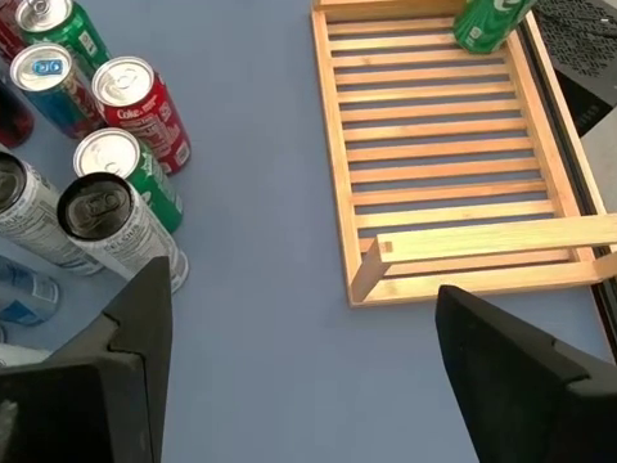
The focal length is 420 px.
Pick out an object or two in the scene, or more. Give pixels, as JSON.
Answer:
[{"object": "shelf", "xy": [449, 264]}]

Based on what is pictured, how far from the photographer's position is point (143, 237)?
31.2 centimetres

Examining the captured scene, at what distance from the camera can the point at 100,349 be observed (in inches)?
2.45

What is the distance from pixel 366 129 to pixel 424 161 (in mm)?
75

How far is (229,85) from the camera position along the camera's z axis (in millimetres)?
514

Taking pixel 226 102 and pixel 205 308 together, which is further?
pixel 226 102

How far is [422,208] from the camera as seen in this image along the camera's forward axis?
0.458 meters

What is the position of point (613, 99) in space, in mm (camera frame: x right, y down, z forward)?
(608, -263, 841)

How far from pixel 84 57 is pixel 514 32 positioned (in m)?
0.504

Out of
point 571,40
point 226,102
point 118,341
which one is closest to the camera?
point 118,341

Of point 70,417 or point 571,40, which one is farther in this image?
point 571,40

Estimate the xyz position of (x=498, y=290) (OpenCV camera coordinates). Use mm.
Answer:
(188, 58, 418)

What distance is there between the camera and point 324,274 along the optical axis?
43.1 cm

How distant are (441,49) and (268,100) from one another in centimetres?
23.4

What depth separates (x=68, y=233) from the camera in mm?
281

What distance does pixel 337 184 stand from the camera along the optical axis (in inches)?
17.50

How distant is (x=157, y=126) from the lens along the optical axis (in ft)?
1.272

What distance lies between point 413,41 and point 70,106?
1.333ft
